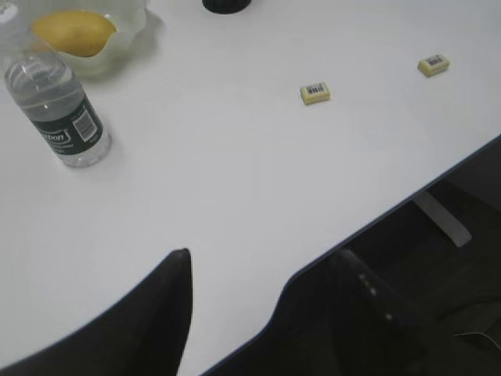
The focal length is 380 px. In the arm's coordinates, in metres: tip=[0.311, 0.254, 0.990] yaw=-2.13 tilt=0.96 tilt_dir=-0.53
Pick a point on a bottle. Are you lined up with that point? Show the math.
Bottle: at (63, 113)
Going straight down, the gripper lands: below the picture
Offset right in the picture ≈ -0.188 m
Offset up in the picture ≈ 0.212 m
Picture right, in the arm's axes = (cos(yaw), sin(yaw)) = (cos(-2.13), sin(-2.13)) = (-0.531, -0.848)
Picture up, in the arm's axes = (-sin(yaw), cos(yaw)) = (0.848, -0.531)
Move = offset right × picture right + offset up × picture up = -0.188 × (-0.531, -0.848) + 0.212 × (0.848, -0.531) = (0.280, 0.047) m
New position = tip + move = (0.311, 0.254) + (0.280, 0.047) = (0.591, 0.301) m
Distance to move = √(0.280² + 0.047²) = 0.284 m
Lined up (within 0.02 m)? 0.284 ≥ 0.02, so no
